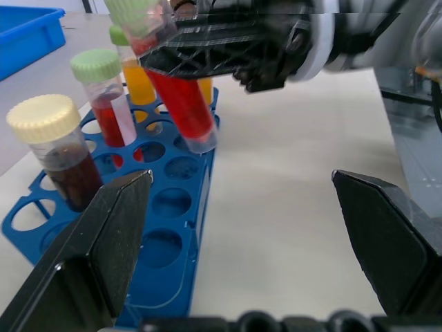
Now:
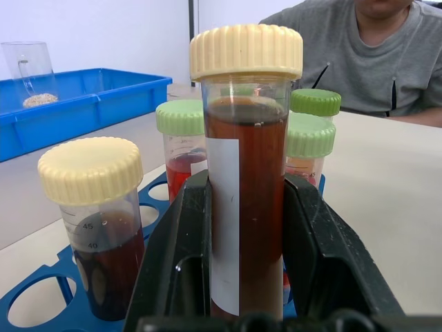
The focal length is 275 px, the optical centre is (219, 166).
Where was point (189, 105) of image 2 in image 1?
[96, 55]
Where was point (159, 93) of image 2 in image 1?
[54, 28]
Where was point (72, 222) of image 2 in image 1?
[43, 154]
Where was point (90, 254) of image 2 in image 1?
[61, 171]
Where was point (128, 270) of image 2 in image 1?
[88, 178]
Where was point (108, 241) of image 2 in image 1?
[71, 161]
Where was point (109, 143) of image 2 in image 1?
[49, 99]
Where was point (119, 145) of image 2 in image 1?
[57, 99]
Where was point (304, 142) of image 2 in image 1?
hidden
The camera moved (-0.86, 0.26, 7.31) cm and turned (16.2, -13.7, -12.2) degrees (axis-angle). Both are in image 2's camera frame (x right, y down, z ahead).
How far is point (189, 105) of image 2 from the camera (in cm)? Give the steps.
Same point in image 1: (96, 55)
Lens distortion: small
With the camera's turn undone = (96, 55) rotated by (-16.2, 13.7, 12.2) degrees = (189, 128)
Parallax in y = 128 − 105 = 23 px
Pixels from centre = 128 − 166 = -38 px
Depth = (focal length × move down − pixels from centre × move ahead) / parallax = (275 × 0.26 − (-38) × 7.31) / 23 = (71.5 − (-277.78)) / 23 = 349.28 / 23 = 15.2 cm
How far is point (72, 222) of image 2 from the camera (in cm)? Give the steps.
Same point in image 1: (43, 154)
Lens distortion: small
With the camera's turn undone = (43, 154) rotated by (-16.2, 13.7, 12.2) degrees = (121, 203)
Parallax in x = 121 − 72 = 49 px
Pixels from centre = 121 − 219 = -98 px
Depth = (focal length × move right − pixels from centre × move ahead) / parallax = (275 × (-0.86) − (-98) × 7.31) / 49 = (-236.5 − (-716.38)) / 49 = 479.88 / 49 = 9.8 cm
